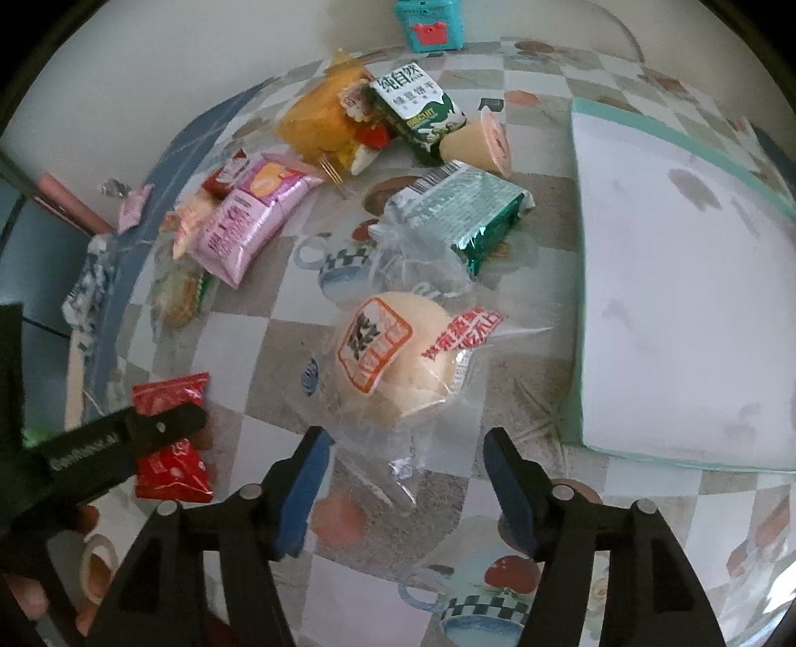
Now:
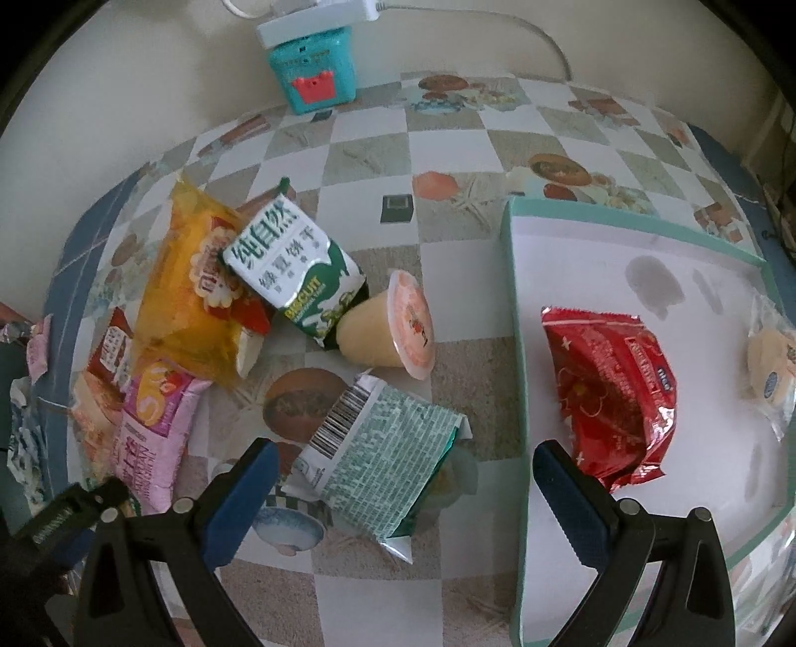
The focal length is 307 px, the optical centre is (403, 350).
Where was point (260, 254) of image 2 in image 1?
[396, 87]
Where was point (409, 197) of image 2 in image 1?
[501, 100]
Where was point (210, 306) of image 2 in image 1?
[347, 115]
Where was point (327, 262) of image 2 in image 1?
[440, 102]
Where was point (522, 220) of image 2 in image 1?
[582, 117]
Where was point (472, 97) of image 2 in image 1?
[557, 58]
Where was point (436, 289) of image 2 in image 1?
[515, 145]
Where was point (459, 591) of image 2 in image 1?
[506, 367]
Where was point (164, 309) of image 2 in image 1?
[314, 107]
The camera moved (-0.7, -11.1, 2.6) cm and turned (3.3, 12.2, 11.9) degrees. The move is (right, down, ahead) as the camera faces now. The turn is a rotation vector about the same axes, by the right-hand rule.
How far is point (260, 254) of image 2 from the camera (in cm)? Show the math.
Same point in image 1: (396, 87)
Lens distortion: too large to triangulate
Estimated depth: about 11.7 cm
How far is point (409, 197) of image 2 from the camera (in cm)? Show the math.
Same point in image 1: (501, 100)
Lens distortion: too large to triangulate
Estimated depth: about 18.4 cm
